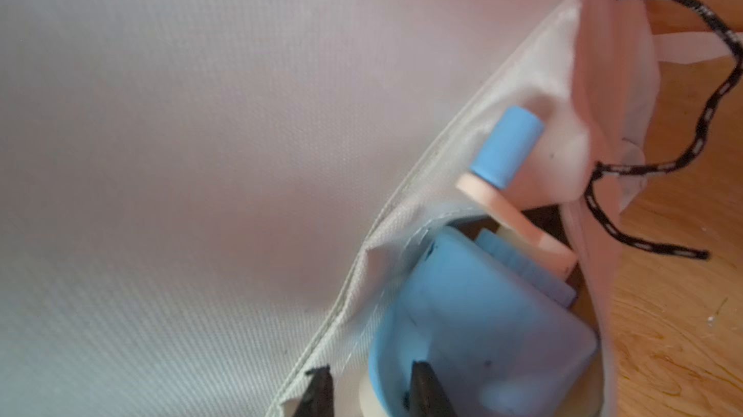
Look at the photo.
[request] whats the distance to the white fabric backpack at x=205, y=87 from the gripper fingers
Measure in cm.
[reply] 8.2 centimetres from the fingertips.
